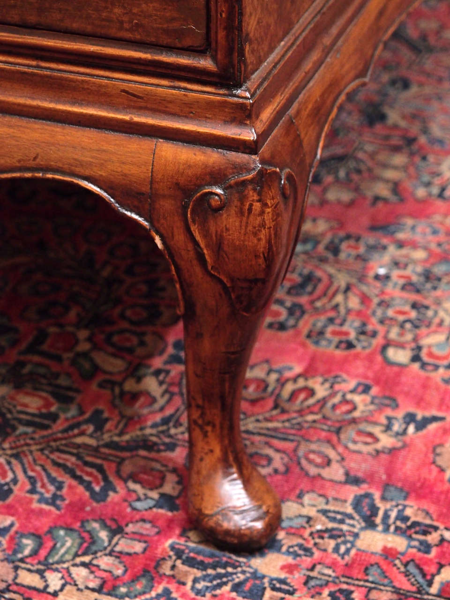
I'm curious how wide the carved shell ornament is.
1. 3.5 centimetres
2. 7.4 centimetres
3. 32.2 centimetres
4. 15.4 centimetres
2
